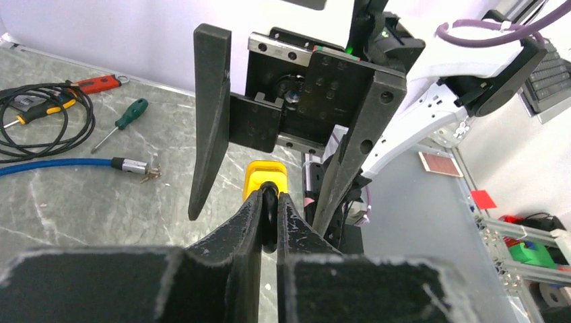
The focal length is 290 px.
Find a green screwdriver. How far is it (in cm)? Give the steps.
Position in the image: (137, 107)
Endpoints: (91, 153), (145, 99)
Apparent size = √((145 - 91)² + (153 - 99)²) = 76 px
Physical size ≈ 15.5 cm
Depth = focal length · physical size / apparent size = 290 · 15.5 / 76 = 59.1 cm
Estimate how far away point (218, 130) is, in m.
0.19
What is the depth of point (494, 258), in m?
0.73
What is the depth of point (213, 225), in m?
0.54
